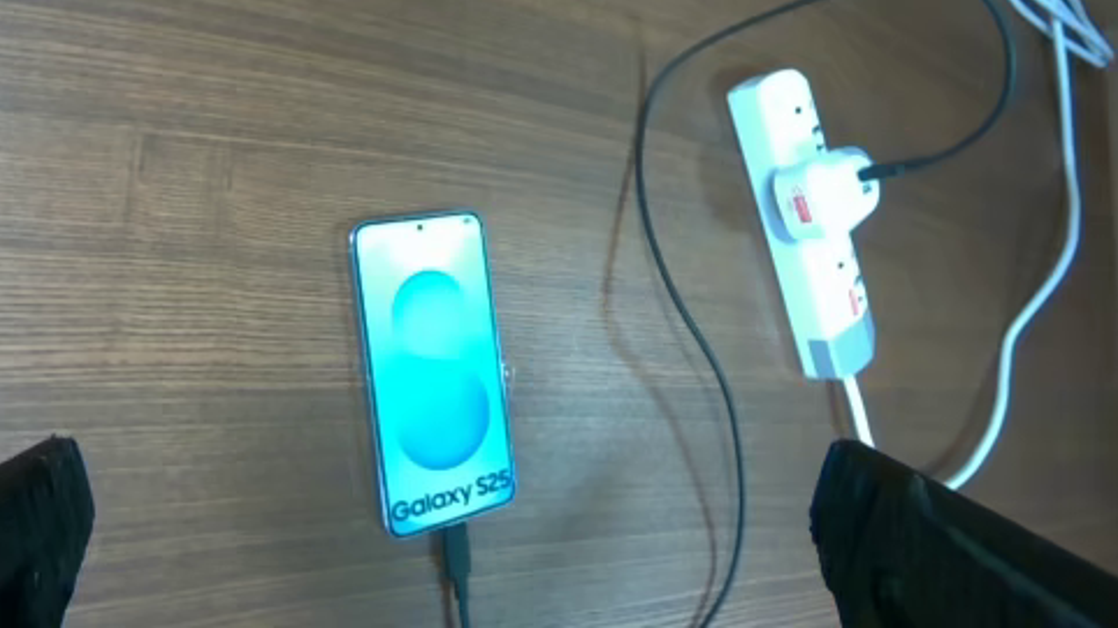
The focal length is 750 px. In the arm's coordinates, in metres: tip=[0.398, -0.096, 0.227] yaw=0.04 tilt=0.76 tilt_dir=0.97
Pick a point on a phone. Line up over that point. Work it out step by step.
Phone: pixel (425, 304)
Going straight down, the gripper lands at: (159, 361)
Offset right in the image ≈ 0.118 m
Offset up in the image ≈ 0.025 m
Image right, in the arm's axes = (cos(yaw), sin(yaw)) = (cos(0.04), sin(0.04)) = (0.999, 0.040)
Image up, in the arm's axes = (-sin(yaw), cos(yaw)) = (-0.040, 0.999)
Move = offset right * image right + offset up * image up = 0.118 * (0.999, 0.040) + 0.025 * (-0.040, 0.999) = (0.117, 0.030) m
Target = tip + move = (0.398, -0.096) + (0.117, 0.030) = (0.515, -0.066) m
Length of the move = sqrt(0.117^2 + 0.030^2) = 0.121 m
Lined up already (within 0.02 m)? 0.121 >= 0.02, so no
